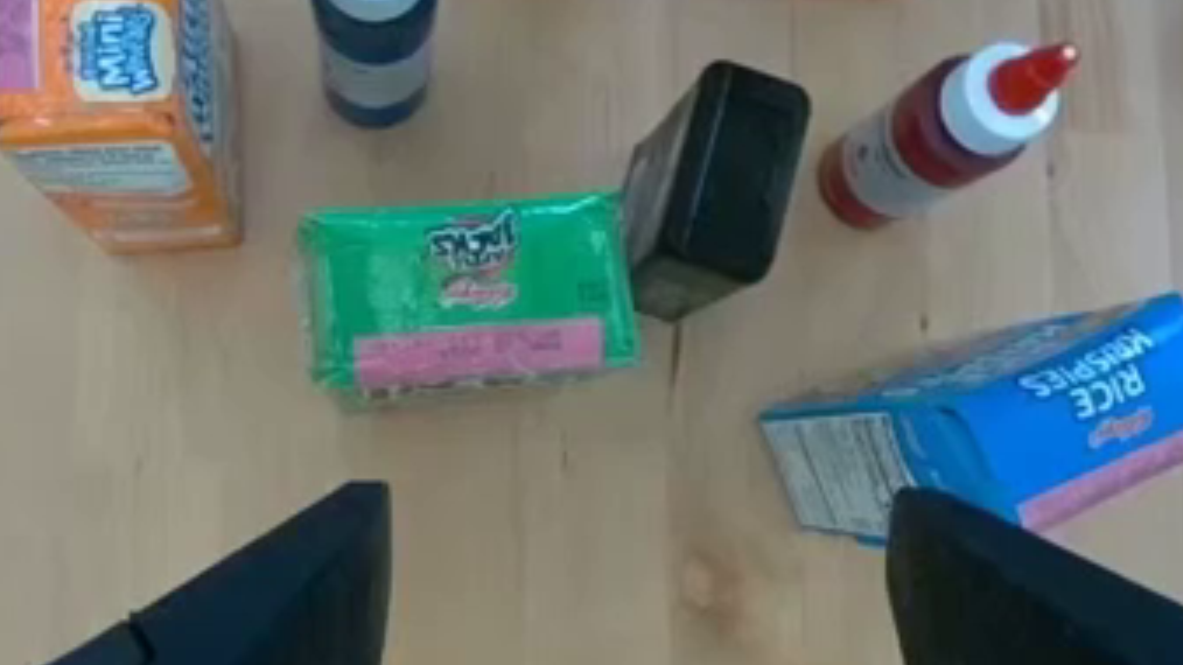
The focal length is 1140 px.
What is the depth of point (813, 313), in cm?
38.7
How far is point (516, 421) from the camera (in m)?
0.368
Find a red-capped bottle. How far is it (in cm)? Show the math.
Position in the image: (953, 131)
Opposite edges: (923, 78), (980, 178)
Size in pixels = sqrt((980 - 923)^2 + (178 - 78)^2) = 115 px
Real size ≈ 3.2 cm
Distance = focal length * real size / size in pixels = 1140 * 3.2 / 115 = 31.7 cm
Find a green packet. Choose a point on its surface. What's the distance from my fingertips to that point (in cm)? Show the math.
Where the fingertips would meet: at (637, 535), depth ≈ 11.0 cm
Green packet: at (463, 292), depth ≈ 24.3 cm
Forward = object depth - fingertip depth = 24.3 - 11.0 = 13.3 cm
Right of the fingertips ≈ -2.5 cm
Down from the fingertips ≈ -2.9 cm
Total distance = sqrt(forward^2 + right^2 + down^2) = sqrt(13.3^2 + (-2.5)^2 + (-2.9)^2) = 13.8 cm
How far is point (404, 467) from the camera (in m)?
0.361
